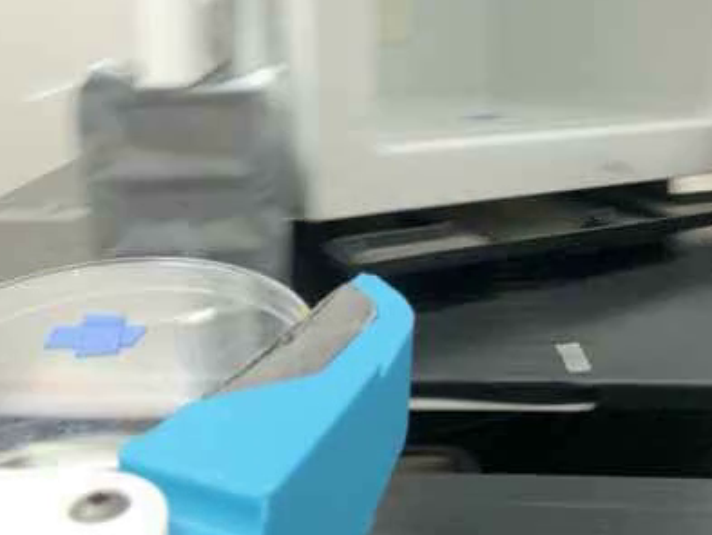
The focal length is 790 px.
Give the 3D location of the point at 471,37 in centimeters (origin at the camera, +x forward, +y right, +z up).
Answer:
(71.9, 10.7, 21.4)

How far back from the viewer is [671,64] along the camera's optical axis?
0.548 meters

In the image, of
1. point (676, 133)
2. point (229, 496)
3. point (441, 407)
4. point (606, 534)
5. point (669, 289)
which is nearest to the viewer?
point (229, 496)

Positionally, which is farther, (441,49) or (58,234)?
(441,49)

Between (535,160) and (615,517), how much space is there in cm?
26.0

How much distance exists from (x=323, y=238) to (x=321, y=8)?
0.120m

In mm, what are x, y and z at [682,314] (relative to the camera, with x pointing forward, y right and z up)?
(375, 153, -22)

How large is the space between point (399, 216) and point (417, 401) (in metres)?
0.135

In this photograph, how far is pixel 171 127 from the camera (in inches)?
13.94

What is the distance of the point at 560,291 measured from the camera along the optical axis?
0.409 metres

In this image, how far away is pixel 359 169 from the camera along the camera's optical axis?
397mm

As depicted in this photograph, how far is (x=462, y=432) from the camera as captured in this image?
0.343m

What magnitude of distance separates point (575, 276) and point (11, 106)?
0.860 m

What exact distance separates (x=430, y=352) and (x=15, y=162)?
883 millimetres

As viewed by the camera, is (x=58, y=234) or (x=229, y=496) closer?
(x=229, y=496)

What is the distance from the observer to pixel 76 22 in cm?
99.8

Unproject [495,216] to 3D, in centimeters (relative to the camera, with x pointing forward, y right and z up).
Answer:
(46.2, 8.2, 3.0)

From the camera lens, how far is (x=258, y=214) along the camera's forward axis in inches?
14.70

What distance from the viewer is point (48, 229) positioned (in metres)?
0.553

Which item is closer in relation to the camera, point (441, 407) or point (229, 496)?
point (229, 496)

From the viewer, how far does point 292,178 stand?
1.316ft

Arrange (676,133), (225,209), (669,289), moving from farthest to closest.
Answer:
(676,133)
(669,289)
(225,209)

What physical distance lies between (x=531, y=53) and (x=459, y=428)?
0.436 m
